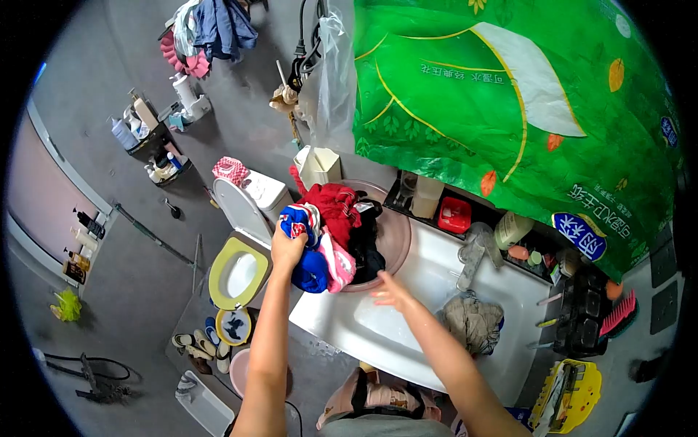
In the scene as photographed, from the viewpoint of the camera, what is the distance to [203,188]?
1.23 m

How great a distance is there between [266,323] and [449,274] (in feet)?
1.94

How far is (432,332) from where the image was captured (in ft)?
1.27

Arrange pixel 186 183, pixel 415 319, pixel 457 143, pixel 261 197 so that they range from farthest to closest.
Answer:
pixel 186 183 > pixel 261 197 > pixel 415 319 > pixel 457 143

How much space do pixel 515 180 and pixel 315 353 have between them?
4.487 feet

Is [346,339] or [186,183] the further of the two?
[186,183]

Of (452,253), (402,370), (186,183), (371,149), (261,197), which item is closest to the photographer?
(371,149)

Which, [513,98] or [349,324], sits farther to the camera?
[349,324]

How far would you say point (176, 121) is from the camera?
0.69 m

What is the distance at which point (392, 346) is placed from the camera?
576mm

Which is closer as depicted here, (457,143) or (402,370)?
(457,143)

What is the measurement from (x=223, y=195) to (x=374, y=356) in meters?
0.99

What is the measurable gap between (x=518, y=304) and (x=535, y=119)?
2.220 feet

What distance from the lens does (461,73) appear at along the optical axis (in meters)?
0.20

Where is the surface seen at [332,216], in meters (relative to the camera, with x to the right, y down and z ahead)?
(-0.042, -0.008, 0.554)

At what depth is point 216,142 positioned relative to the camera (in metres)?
1.00

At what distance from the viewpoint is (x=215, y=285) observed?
1.09 meters

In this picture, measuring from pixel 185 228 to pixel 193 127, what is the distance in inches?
27.47

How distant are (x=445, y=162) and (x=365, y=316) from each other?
0.56 meters

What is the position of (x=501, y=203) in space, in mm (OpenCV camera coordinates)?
(265, -29, 323)

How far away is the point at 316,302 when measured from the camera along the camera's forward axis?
637 mm

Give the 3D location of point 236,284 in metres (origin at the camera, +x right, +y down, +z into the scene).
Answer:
(-0.700, 0.399, 1.230)

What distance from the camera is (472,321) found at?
54.9 centimetres
